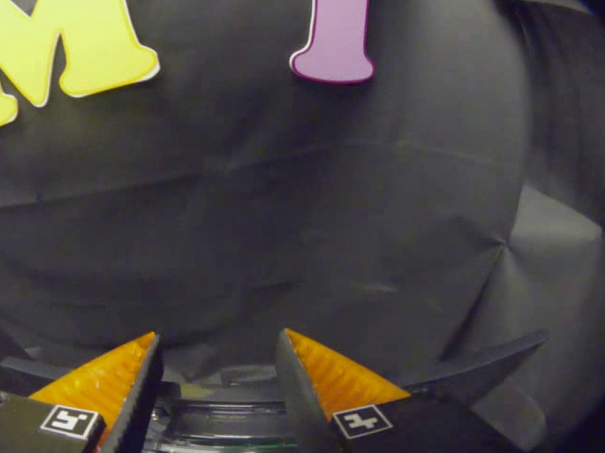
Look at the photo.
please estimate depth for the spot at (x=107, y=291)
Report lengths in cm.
54.3 centimeters
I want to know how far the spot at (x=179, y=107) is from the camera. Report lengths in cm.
36.7 centimeters
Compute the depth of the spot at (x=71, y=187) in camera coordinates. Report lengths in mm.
390 millimeters
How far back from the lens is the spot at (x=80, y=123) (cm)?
32.9 centimeters
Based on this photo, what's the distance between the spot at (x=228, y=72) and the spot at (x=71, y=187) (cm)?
33.2 centimeters
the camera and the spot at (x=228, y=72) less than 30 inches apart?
Yes
